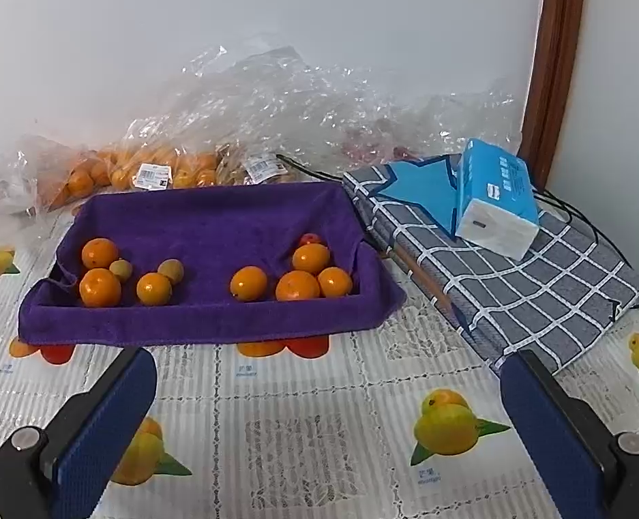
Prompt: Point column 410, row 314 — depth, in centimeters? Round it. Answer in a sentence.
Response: The distance from the camera to point column 410, row 314 is 40 cm.

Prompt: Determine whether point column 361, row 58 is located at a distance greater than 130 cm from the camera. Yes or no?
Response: No

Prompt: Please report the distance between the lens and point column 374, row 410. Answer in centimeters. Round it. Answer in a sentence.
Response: In this image, the depth of point column 374, row 410 is roughly 32 cm.

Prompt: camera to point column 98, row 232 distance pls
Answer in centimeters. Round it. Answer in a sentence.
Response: The range from the camera to point column 98, row 232 is 47 cm.

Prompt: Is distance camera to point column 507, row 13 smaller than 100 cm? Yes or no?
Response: Yes

